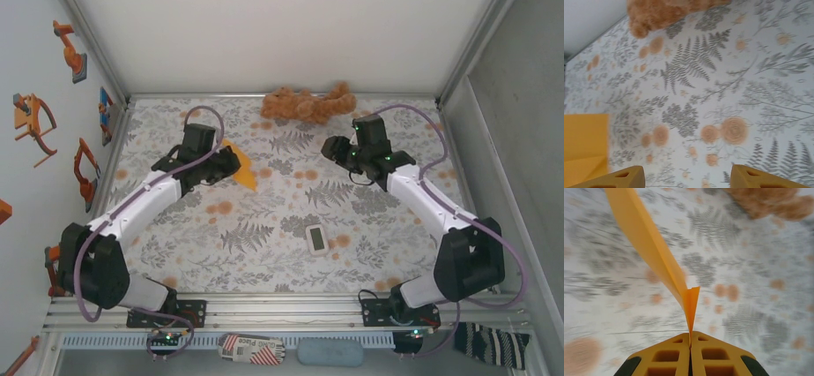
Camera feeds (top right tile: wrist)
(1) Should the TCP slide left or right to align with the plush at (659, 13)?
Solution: left
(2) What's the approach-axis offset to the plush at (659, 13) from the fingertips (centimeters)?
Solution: 27.6
